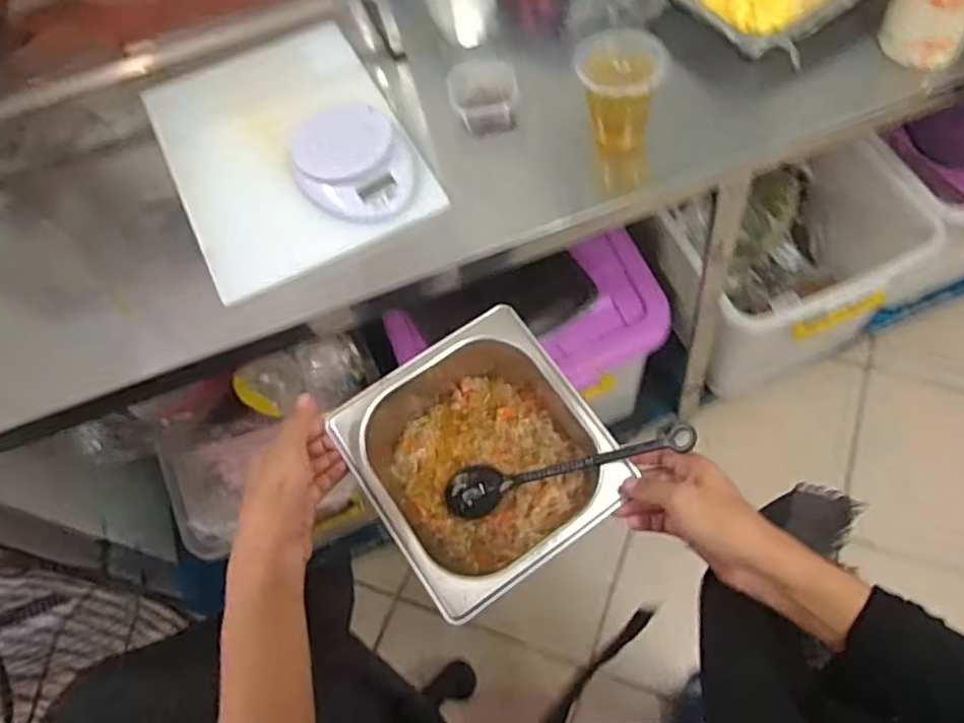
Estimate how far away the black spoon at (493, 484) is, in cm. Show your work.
Edge pixels: (444, 500), (697, 436)
True span across the line of sight ≈ 18.9 cm
Span in the image = √((697 - 444)² + (500 - 436)²) = 261 px
Focal length ≈ 690 px
Distance from the camera = focal length × true span / span in the image = 690 × 18.9 / 261 = 50.0 cm
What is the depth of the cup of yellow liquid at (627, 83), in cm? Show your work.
Edge pixels: (620, 28), (620, 154)
True span across the line of sight ≈ 13.8 cm
Span in the image = 154 - 28 = 126 px
Distance from the camera = focal length × true span / span in the image = 690 × 13.8 / 126 = 75.6 cm
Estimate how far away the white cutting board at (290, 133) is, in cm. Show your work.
Edge pixels: (181, 204), (397, 118)
True span across the line of sight ≈ 26.3 cm
Span in the image = √((397 - 181)² + (204 - 118)²) = 232 px
Distance from the camera = focal length × true span / span in the image = 690 × 26.3 / 232 = 78.2 cm
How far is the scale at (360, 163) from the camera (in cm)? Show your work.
Edge pixels: (290, 163), (416, 164)
True span across the line of sight ≈ 13.4 cm
Span in the image = √((416 - 290)² + (164 - 163)²) = 126 px
Distance from the camera = focal length × true span / span in the image = 690 × 13.4 / 126 = 73.4 cm
